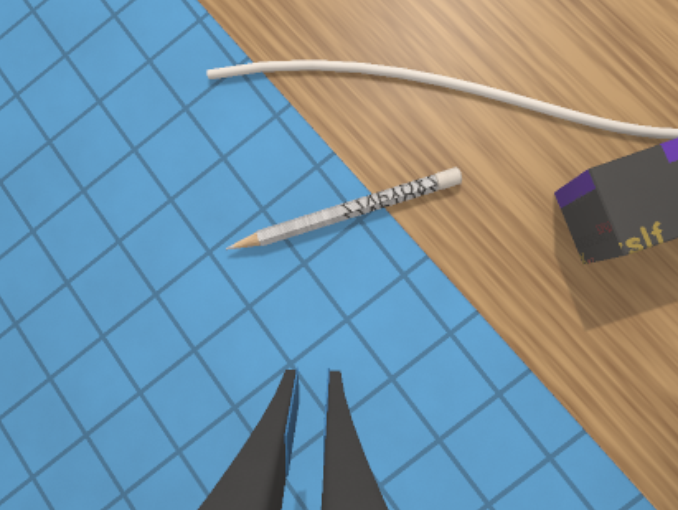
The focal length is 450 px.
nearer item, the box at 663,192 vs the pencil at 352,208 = the box
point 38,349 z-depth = 28.0 cm
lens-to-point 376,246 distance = 26.3 cm
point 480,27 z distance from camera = 27.0 cm
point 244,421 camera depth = 26.0 cm
